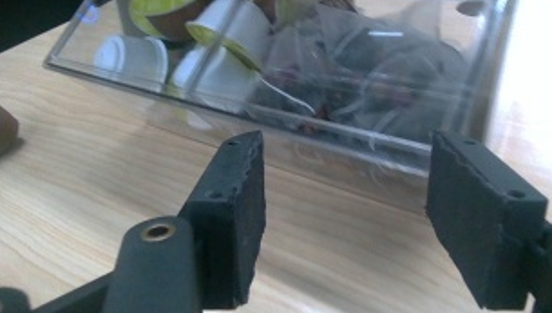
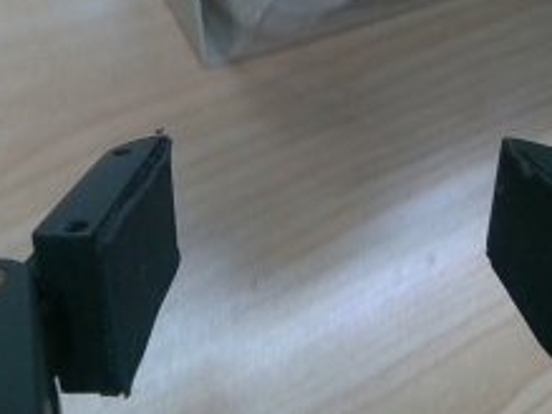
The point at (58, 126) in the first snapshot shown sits 0.367 metres from the camera.
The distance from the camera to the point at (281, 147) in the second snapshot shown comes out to 0.189 metres.
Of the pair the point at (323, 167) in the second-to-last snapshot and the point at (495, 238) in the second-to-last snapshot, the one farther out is the point at (323, 167) in the second-to-last snapshot.
